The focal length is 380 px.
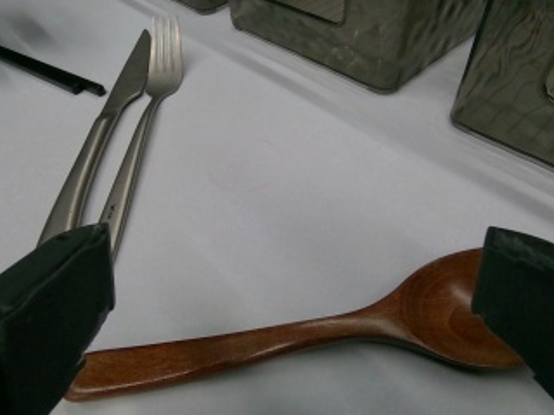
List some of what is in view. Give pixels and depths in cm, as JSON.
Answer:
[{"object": "knife", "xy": [96, 147], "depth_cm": 21.0}, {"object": "brown wooden spoon", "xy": [303, 332], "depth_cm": 13.2}]

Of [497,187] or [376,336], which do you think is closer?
[376,336]

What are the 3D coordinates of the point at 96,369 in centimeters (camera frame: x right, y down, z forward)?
(-6.4, 5.8, 12.9)

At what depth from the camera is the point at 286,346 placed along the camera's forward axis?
130 millimetres

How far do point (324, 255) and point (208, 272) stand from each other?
49 mm

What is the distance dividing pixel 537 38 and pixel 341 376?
150 mm

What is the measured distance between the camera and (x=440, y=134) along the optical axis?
0.648 ft

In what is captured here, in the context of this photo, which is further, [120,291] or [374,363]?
[120,291]

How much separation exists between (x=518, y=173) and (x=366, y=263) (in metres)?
0.086

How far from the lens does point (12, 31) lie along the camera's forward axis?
12.66 inches

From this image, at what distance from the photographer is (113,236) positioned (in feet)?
0.554

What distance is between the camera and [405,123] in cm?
20.4

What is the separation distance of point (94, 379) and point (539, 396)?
0.476 feet

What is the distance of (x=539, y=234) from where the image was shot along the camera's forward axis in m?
0.157

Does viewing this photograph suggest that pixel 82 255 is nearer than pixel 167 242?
Yes

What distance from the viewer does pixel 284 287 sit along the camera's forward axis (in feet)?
0.490

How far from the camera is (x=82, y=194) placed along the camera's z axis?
18.7 cm

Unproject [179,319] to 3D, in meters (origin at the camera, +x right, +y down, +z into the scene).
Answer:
(-0.038, 0.043, 0.144)
